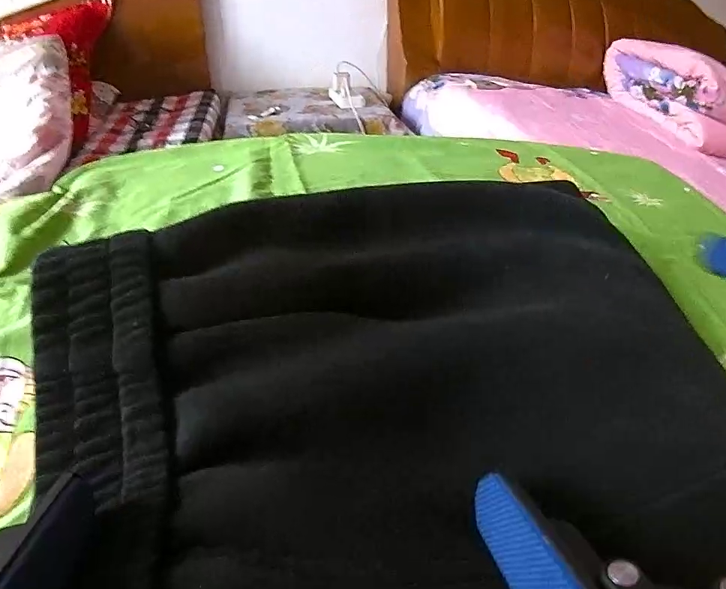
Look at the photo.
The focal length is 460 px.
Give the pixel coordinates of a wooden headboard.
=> (154, 22)
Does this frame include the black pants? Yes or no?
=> yes
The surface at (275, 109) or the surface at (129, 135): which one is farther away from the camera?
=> the surface at (275, 109)
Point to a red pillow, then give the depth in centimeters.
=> (64, 29), 96.9 cm
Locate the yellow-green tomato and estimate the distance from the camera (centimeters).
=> can't see any yellow-green tomato
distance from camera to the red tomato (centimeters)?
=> not in view
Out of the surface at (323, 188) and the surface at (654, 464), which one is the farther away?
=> the surface at (323, 188)
